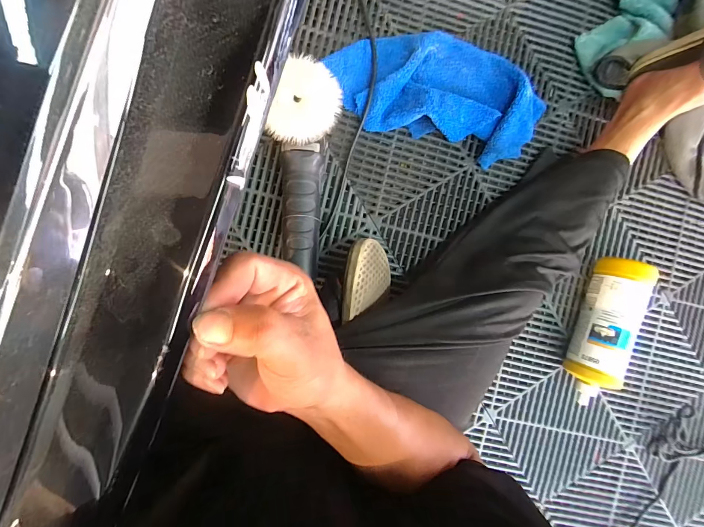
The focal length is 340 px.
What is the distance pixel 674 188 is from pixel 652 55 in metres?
0.227

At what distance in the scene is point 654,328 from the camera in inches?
24.02

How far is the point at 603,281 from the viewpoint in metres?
0.548

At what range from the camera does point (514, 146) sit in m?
0.561

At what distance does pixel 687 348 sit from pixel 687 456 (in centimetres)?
19.8

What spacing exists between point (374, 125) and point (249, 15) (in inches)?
17.49

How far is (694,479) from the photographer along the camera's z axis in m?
0.623

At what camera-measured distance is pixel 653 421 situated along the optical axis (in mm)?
614

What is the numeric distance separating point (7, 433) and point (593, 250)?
0.744 meters

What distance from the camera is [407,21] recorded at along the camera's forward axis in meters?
0.571

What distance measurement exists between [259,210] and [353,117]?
21.9cm

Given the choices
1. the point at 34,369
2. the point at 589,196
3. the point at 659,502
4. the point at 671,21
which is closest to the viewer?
the point at 34,369

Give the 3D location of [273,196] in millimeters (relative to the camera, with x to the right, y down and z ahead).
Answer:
(-128, -110, 554)

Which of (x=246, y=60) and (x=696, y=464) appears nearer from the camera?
(x=246, y=60)

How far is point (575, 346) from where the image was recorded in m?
0.562

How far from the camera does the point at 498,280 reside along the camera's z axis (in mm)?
462

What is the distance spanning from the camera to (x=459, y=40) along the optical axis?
21.77 inches

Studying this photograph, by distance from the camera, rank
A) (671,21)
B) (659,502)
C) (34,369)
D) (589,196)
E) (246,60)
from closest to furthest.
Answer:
(246,60) → (34,369) → (589,196) → (671,21) → (659,502)

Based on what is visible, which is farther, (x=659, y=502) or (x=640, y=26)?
(x=659, y=502)

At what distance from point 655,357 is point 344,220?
60.7cm

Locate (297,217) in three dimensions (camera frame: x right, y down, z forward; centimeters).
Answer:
(-8.0, -6.8, 50.1)

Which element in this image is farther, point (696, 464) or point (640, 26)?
point (696, 464)

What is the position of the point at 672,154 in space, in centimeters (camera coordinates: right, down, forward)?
(55.4, -18.8, 58.5)
